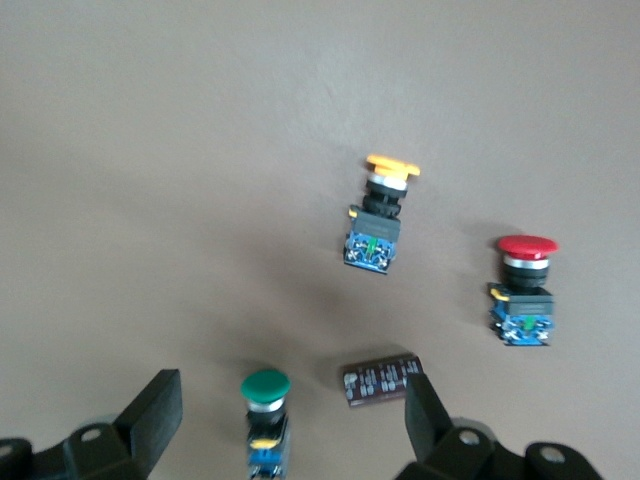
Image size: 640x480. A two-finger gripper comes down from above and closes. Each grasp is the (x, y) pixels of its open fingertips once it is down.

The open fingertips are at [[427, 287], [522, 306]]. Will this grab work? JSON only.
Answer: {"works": false, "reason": "finger_hits_object"}

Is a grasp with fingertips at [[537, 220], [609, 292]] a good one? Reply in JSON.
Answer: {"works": false, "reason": "slips"}

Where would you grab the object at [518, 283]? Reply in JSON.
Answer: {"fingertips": [[475, 288], [551, 285]]}

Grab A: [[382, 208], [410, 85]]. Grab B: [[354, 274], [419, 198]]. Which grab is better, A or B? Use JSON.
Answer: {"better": "B", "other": "finger_hits_object"}

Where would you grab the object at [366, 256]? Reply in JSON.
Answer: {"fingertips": [[335, 203], [411, 223]]}

